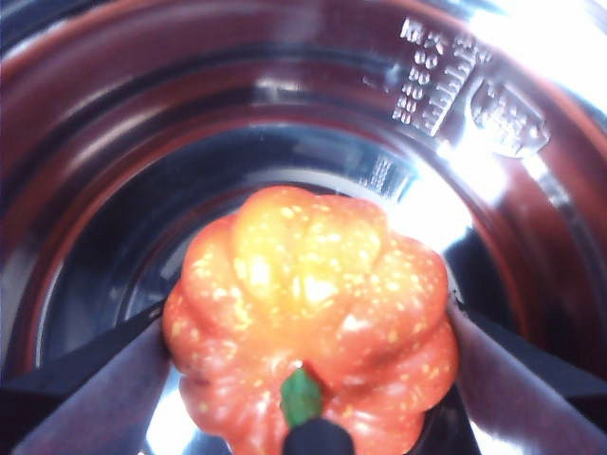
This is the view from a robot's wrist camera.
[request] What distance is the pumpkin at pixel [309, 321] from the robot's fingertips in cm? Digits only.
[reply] 3.7
